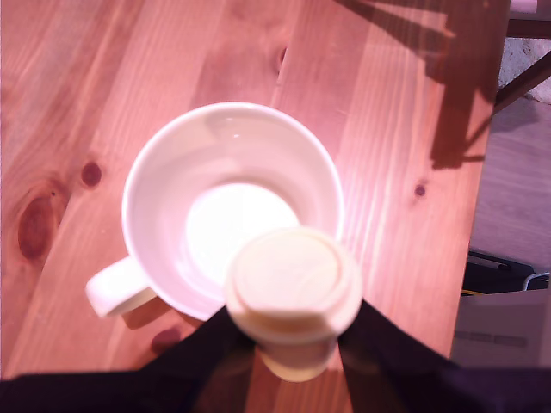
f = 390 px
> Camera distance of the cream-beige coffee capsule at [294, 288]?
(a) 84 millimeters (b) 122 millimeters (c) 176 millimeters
a
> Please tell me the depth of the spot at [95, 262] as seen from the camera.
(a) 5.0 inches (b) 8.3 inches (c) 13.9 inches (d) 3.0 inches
b
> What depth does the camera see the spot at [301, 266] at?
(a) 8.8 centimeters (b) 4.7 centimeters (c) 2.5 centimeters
a
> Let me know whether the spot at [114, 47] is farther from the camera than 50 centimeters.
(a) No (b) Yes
a
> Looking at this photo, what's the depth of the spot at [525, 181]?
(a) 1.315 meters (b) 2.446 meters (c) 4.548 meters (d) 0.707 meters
a
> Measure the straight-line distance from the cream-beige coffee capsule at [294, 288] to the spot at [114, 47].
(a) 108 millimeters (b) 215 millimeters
b
